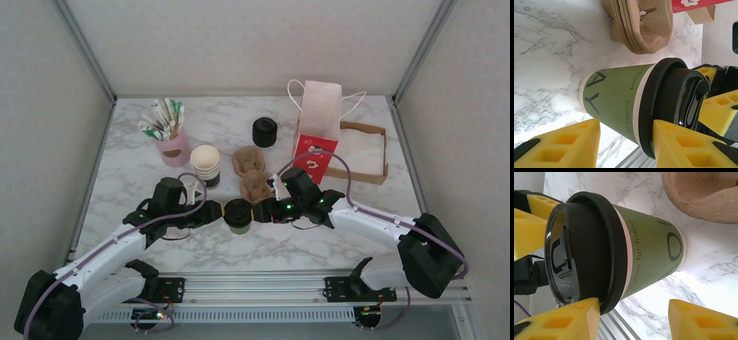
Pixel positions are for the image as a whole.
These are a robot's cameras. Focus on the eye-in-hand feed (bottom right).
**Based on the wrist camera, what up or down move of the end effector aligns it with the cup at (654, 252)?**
Looks like 20 millimetres up.

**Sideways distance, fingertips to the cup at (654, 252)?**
From here, 14 millimetres right.

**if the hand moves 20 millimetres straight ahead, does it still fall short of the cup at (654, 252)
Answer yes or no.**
yes

